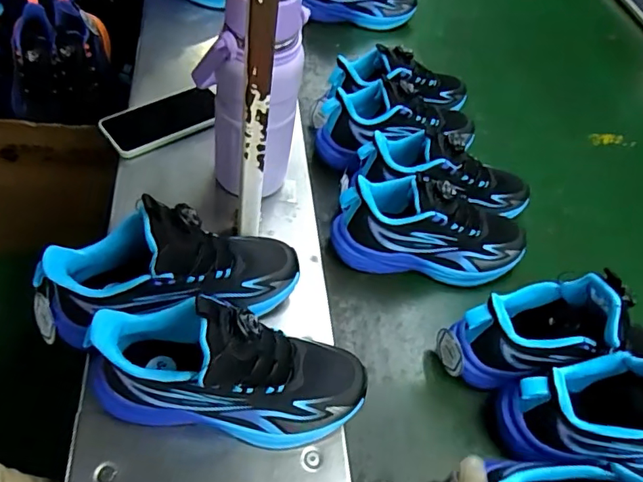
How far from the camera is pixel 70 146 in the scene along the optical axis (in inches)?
39.26

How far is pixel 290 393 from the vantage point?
0.43m

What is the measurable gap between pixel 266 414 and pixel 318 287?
6.99 inches

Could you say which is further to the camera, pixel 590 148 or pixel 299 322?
pixel 590 148

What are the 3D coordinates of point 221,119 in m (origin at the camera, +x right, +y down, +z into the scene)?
(-0.108, -0.131, 0.555)

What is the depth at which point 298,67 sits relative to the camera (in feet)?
1.69

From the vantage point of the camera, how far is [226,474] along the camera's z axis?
44.9cm

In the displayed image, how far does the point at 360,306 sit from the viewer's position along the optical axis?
59.6 centimetres

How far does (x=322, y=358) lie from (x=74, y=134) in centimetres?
76.4

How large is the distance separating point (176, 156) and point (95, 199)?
0.49 m

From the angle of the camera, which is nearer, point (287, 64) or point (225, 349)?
point (225, 349)

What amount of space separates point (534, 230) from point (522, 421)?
30.3 centimetres

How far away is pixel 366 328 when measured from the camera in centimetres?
57.7

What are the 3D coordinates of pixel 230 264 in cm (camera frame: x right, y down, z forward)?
(-8.5, 2.2, 47.7)

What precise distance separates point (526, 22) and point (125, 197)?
868mm

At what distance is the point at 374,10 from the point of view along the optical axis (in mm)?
923

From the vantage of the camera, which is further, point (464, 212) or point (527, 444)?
point (464, 212)

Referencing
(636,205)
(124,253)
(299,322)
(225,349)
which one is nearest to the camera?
(225,349)

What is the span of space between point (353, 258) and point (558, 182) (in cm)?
37.0

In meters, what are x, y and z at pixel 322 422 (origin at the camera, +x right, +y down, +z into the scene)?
(0.001, 0.156, 0.442)

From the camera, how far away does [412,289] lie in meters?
0.63

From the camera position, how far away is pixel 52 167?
3.367 feet

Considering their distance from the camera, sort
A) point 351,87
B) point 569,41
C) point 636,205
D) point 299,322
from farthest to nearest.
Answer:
point 569,41 > point 636,205 > point 351,87 > point 299,322
